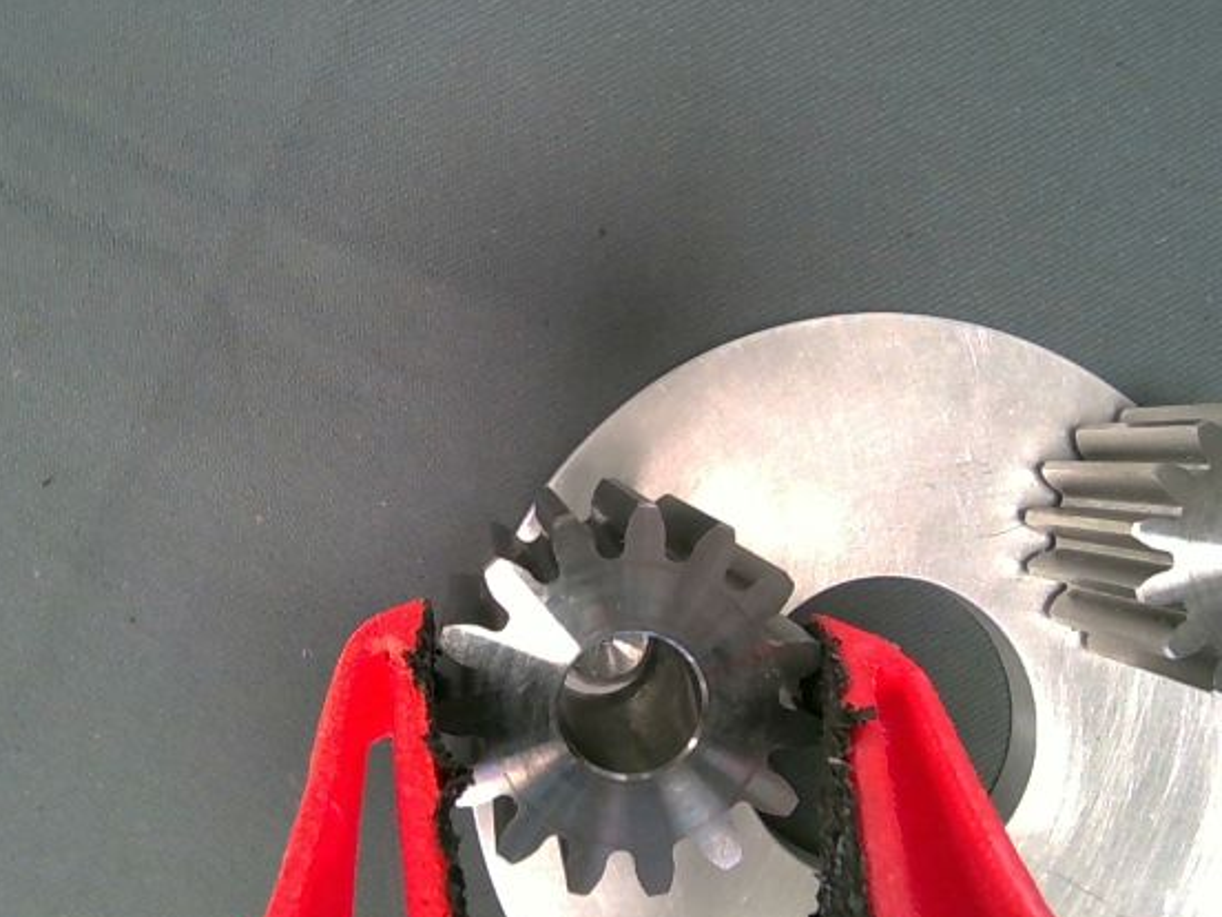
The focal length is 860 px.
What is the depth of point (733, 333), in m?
0.15
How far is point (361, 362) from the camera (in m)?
0.14
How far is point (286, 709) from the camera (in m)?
0.14
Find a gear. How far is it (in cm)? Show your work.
Location: (629, 707)
Edge pixels: (629, 490), (629, 851)
Size in the image = 851 - 490 = 361 px
Real size ≈ 3.7 cm
Distance = focal length × real size / size in the image = 860 × 3.7 / 361 = 8.8 cm
